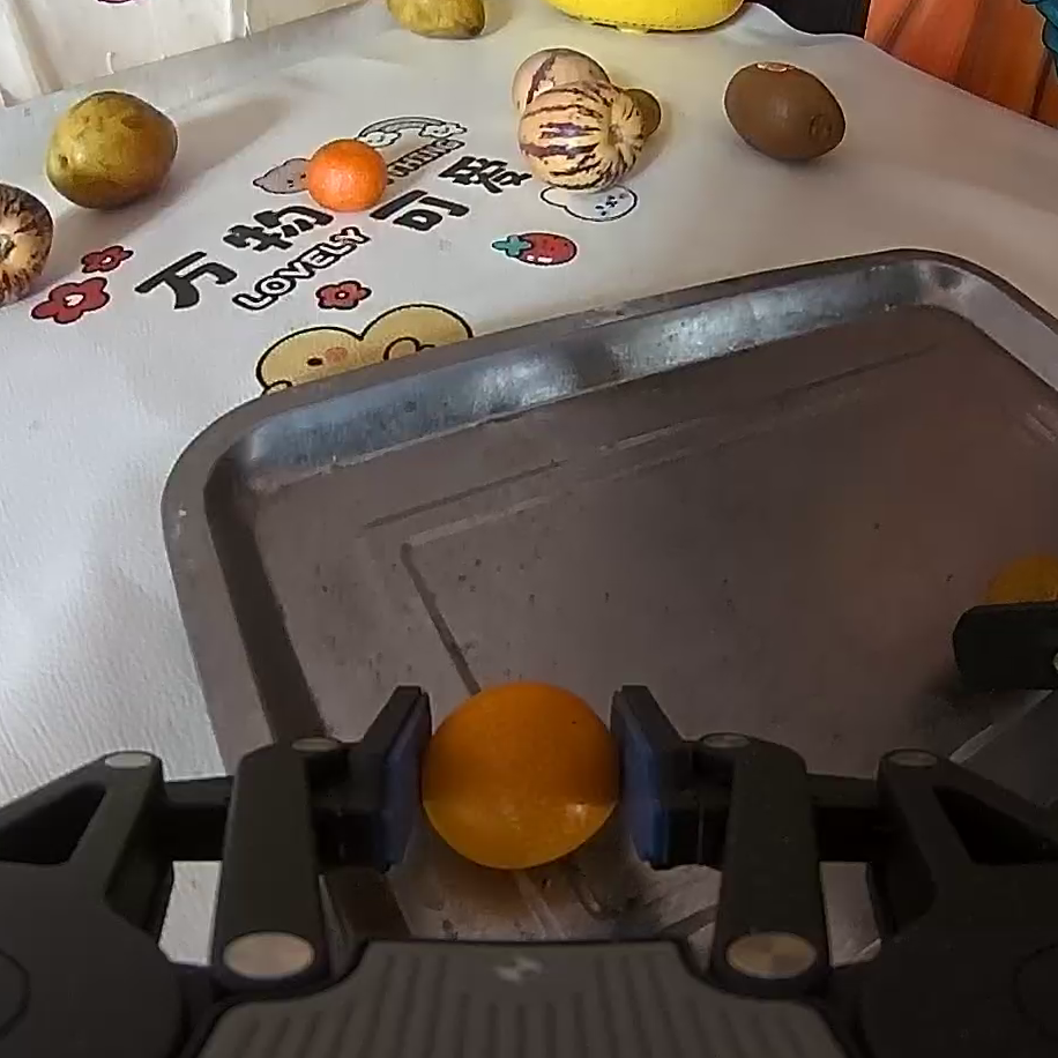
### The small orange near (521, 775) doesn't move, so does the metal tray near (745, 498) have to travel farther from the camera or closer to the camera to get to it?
closer

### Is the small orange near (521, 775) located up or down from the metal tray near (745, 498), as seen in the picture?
down

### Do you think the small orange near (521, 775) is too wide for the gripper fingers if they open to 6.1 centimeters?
no

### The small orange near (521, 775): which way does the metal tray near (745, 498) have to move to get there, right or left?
left

